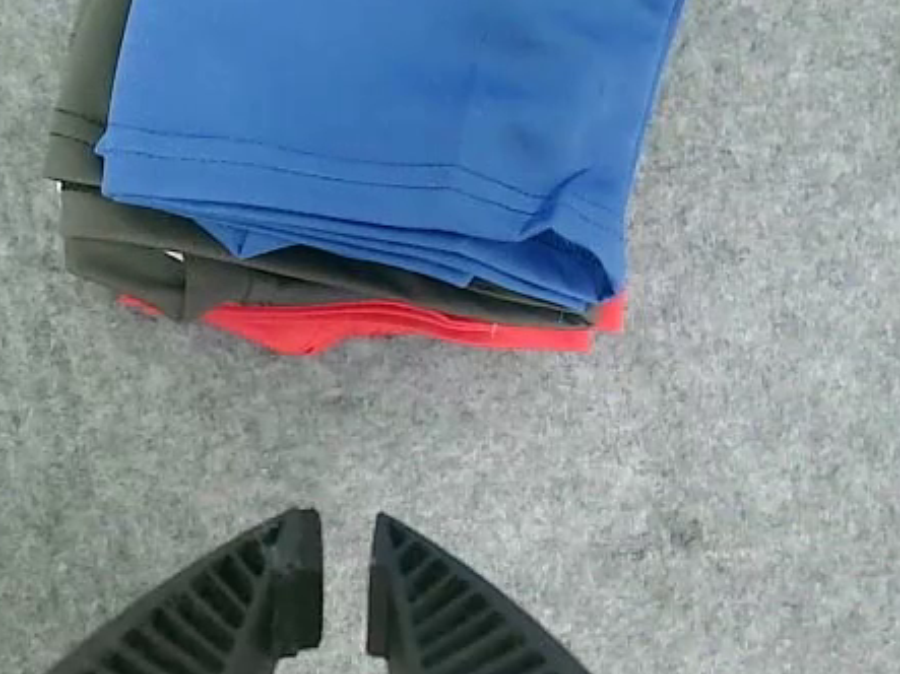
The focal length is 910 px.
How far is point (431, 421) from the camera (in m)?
0.303
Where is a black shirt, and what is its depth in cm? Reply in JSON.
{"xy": [118, 236], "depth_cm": 24.1}
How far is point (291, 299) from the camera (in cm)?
25.4
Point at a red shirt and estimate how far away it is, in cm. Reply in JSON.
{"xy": [380, 325], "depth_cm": 27.3}
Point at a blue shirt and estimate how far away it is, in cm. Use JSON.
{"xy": [401, 65], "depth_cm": 24.0}
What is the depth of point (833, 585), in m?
0.350
